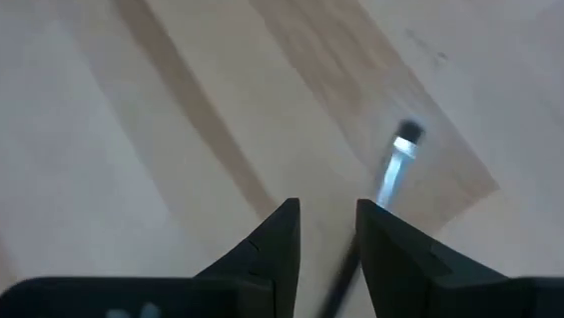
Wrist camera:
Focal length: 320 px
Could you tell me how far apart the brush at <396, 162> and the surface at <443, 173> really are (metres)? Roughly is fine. 0.02
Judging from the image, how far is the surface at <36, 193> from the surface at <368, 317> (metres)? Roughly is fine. 0.16
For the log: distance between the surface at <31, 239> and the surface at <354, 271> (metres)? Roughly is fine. 0.15
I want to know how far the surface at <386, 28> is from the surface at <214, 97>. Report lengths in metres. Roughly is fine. 0.09
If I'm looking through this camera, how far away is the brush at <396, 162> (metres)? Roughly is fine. 0.14
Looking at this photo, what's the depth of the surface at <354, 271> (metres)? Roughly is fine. 0.14
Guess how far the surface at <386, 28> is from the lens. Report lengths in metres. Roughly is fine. 0.15
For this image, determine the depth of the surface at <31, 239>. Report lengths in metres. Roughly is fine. 0.16
